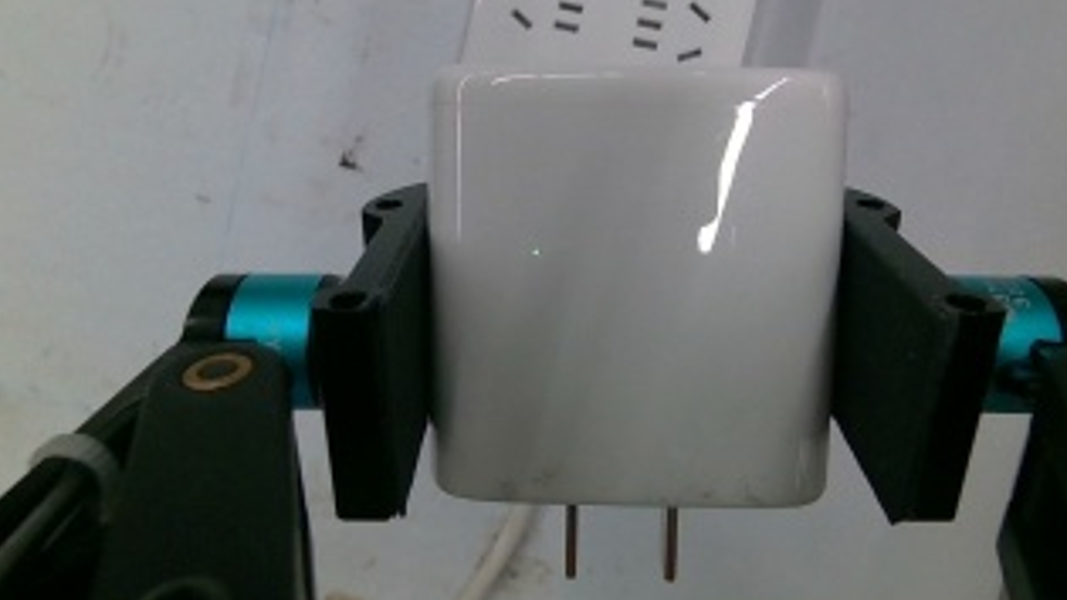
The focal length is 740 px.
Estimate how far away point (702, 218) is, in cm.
7.3
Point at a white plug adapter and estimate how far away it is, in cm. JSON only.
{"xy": [638, 184], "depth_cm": 7.3}
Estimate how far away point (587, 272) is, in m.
0.074
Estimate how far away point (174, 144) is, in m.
0.274
